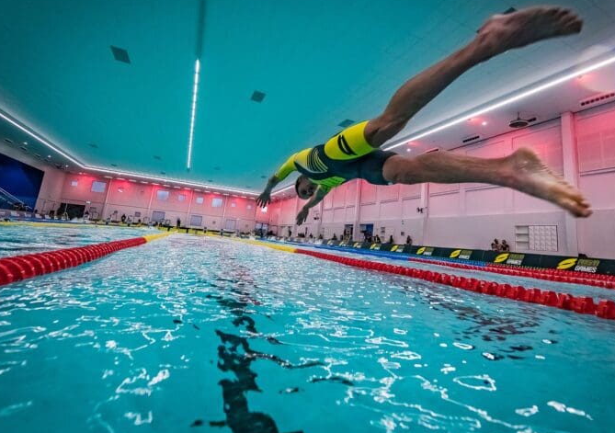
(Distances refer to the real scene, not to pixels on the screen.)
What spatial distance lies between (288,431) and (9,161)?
2971cm

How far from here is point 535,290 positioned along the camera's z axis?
3958 millimetres

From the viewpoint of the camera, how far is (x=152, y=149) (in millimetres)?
19865

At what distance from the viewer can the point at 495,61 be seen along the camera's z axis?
8051 mm

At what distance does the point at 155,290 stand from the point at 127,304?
0.59 m

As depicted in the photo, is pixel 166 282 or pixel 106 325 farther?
pixel 166 282

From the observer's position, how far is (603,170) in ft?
33.1

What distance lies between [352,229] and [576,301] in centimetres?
1937

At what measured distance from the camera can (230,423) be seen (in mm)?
957

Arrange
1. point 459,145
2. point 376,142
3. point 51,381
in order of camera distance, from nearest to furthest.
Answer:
point 51,381 < point 376,142 < point 459,145

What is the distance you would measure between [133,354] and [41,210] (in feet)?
107

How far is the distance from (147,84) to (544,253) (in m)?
16.7

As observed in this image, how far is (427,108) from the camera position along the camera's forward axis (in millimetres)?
11014

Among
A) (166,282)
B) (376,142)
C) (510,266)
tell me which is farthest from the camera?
(510,266)

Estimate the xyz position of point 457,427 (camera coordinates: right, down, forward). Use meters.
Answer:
(0.50, 0.70, 1.01)

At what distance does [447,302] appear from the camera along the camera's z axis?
3346 mm

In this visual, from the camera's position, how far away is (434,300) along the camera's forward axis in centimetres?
346

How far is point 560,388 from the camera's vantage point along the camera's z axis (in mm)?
1376

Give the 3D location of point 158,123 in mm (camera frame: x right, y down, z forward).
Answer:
(-7652, -4808, 15279)

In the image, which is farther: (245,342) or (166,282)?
(166,282)

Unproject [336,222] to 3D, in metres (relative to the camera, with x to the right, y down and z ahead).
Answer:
(2.48, 0.41, 25.04)

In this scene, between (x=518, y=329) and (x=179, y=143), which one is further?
(x=179, y=143)

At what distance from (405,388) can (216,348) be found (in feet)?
3.05
